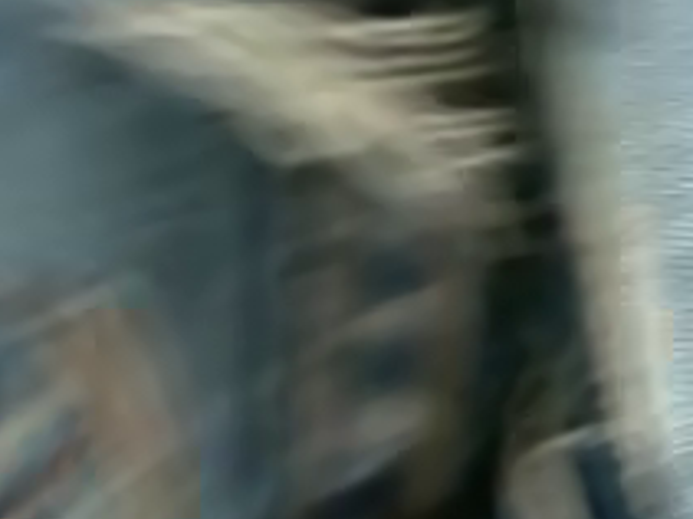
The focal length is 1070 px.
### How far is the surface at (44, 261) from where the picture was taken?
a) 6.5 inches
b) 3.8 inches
b

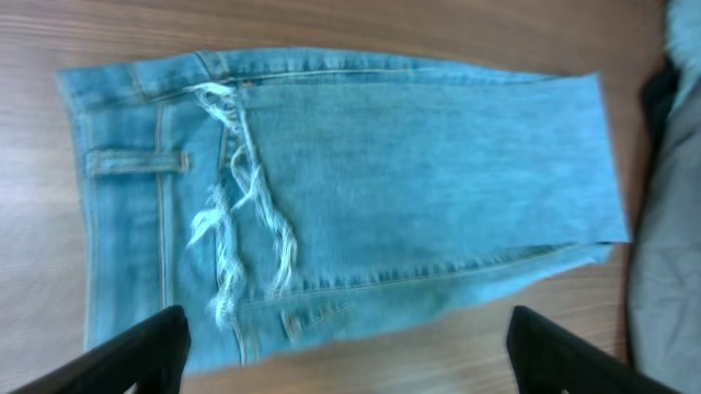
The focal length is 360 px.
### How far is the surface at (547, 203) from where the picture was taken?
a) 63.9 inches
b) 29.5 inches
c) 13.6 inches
c

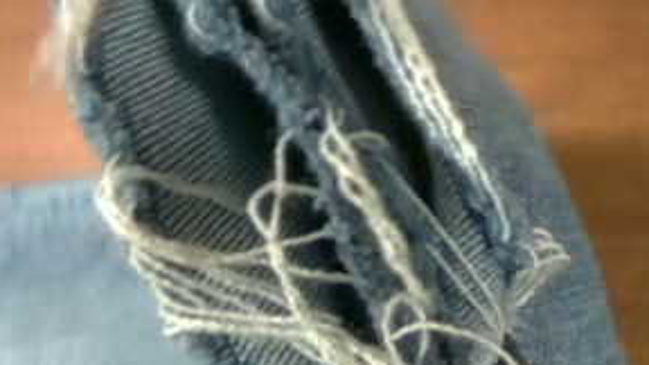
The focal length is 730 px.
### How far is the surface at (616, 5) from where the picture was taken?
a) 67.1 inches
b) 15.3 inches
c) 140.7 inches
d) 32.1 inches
b

